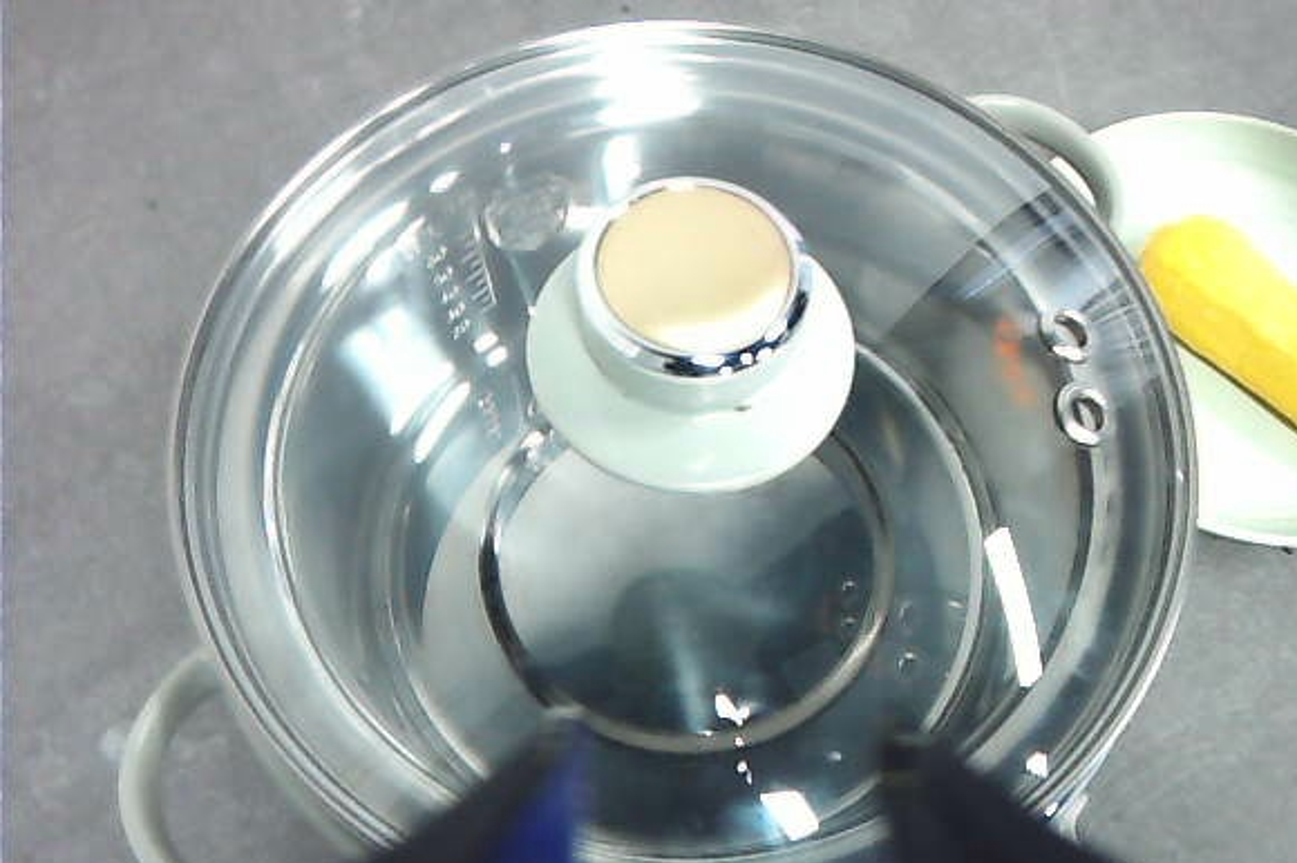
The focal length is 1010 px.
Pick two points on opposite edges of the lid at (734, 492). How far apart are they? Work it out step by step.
True size ≈ 24.2 cm
Edges: (171, 458), (1195, 521)
Apparent size = √((1195 − 171)² + (521 − 458)²) = 1026 px
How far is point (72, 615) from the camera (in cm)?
36.3
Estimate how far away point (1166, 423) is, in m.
0.25
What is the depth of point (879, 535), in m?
0.34
